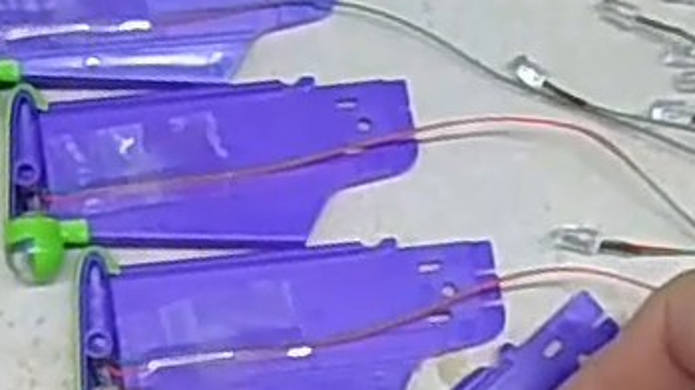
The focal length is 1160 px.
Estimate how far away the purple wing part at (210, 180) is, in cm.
25.4
